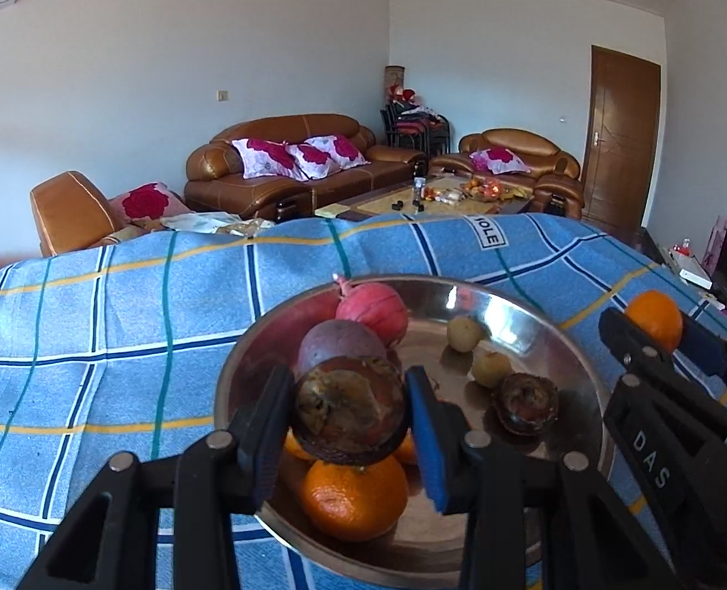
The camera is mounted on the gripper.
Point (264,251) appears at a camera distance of 11 inches.
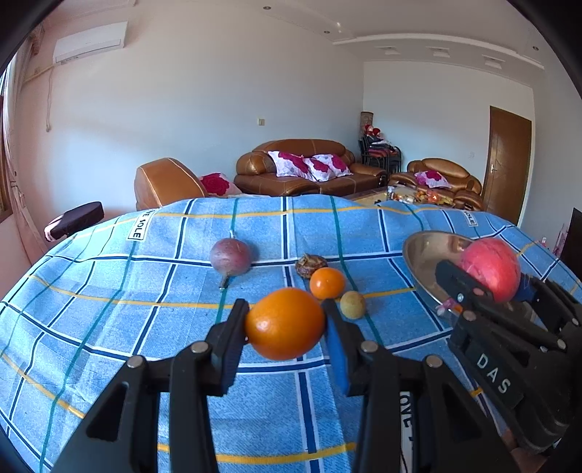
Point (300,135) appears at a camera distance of 118 inches.
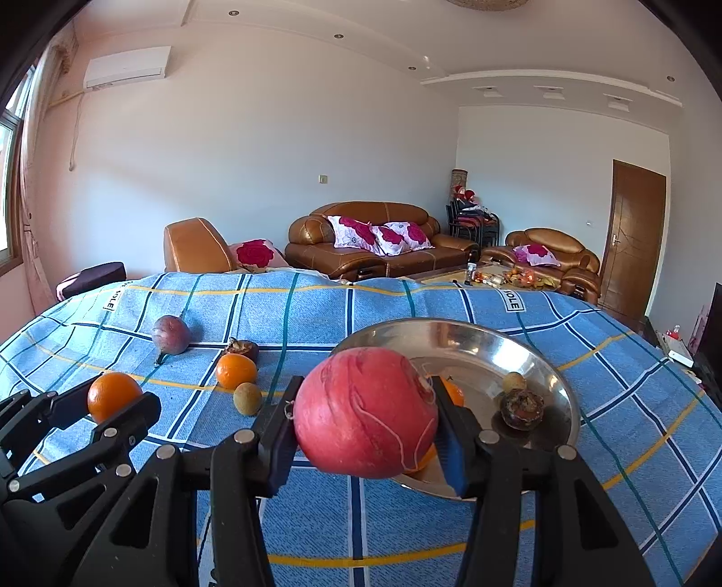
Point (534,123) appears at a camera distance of 112 inches.
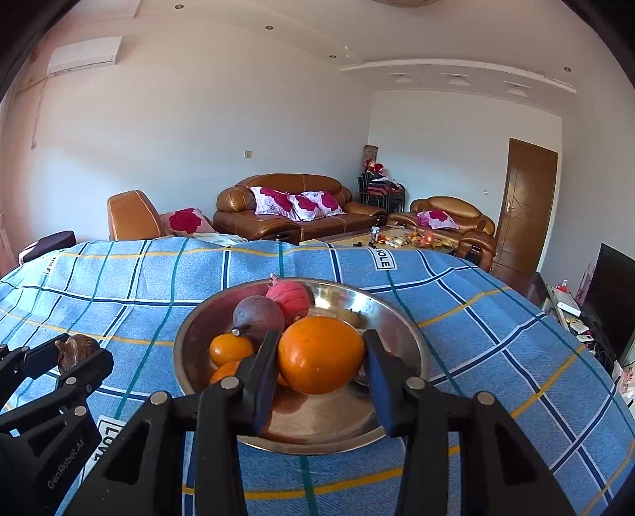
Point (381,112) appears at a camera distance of 148 inches.
